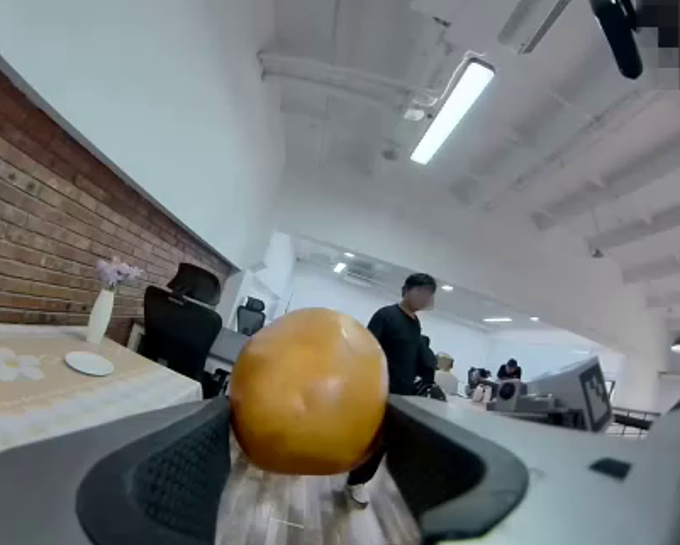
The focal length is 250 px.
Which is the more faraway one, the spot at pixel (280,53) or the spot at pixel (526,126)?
the spot at pixel (526,126)
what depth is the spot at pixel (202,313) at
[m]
1.23 m
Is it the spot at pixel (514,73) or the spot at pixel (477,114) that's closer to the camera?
the spot at pixel (514,73)
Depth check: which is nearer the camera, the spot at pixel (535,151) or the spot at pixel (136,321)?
the spot at pixel (136,321)
